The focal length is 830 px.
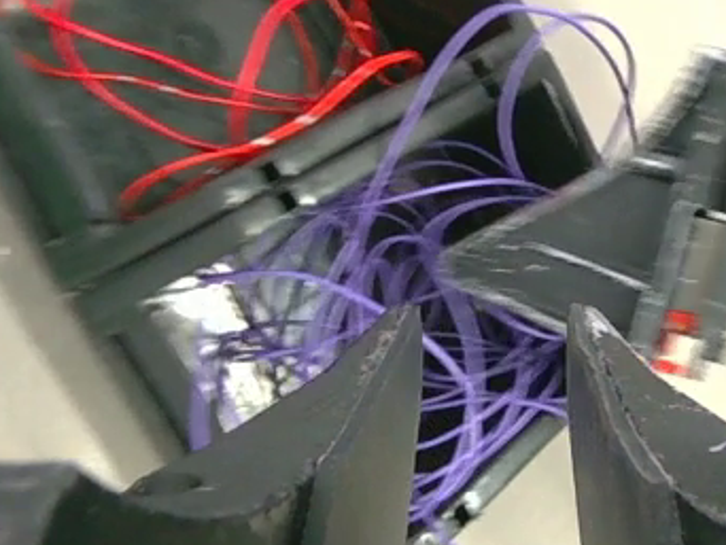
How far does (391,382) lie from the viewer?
0.109 m

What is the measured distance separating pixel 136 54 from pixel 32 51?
0.113 feet

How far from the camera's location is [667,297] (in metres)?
0.233

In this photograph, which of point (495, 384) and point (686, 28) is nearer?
point (495, 384)

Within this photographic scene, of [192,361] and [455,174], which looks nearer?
[192,361]

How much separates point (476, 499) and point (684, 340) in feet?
0.278

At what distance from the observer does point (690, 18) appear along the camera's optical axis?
1.522 feet

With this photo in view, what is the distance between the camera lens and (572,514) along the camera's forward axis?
0.381 metres

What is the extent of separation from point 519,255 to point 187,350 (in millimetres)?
109

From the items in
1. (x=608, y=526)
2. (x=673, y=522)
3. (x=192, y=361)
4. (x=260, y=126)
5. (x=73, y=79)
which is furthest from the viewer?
(x=260, y=126)

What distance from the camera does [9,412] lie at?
0.282 m

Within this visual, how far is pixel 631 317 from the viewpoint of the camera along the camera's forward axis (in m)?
0.247

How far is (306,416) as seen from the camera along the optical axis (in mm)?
97

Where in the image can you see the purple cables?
(453, 200)

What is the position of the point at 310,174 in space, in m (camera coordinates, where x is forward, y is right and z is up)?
(0.251, -0.015, 0.029)

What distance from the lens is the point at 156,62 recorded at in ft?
1.027

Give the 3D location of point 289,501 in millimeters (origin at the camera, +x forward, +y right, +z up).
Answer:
(68, -6, -18)

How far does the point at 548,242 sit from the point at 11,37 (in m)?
0.173
